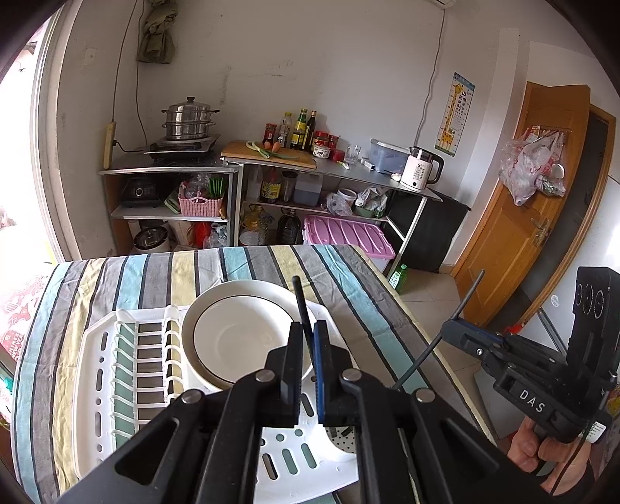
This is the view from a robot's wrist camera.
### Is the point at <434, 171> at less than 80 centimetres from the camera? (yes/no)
no

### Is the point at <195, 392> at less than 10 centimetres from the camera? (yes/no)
yes

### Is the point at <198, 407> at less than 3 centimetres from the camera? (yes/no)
no

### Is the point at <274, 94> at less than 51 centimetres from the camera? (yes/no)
no

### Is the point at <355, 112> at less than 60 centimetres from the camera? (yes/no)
no

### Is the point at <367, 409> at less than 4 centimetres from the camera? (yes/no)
no

